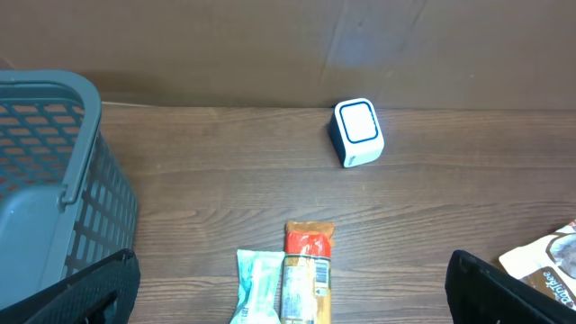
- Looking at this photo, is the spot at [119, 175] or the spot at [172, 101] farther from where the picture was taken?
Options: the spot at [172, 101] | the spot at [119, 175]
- the spot at [172, 101]
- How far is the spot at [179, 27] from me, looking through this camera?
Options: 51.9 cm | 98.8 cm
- 51.9 cm
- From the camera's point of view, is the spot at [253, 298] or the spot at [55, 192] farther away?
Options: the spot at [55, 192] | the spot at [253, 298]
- the spot at [55, 192]
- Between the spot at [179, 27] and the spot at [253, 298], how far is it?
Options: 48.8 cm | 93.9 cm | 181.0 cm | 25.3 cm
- 48.8 cm
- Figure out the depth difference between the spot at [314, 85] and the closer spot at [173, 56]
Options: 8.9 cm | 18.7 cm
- 8.9 cm
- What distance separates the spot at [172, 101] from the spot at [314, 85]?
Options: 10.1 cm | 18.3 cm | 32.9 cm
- 32.9 cm
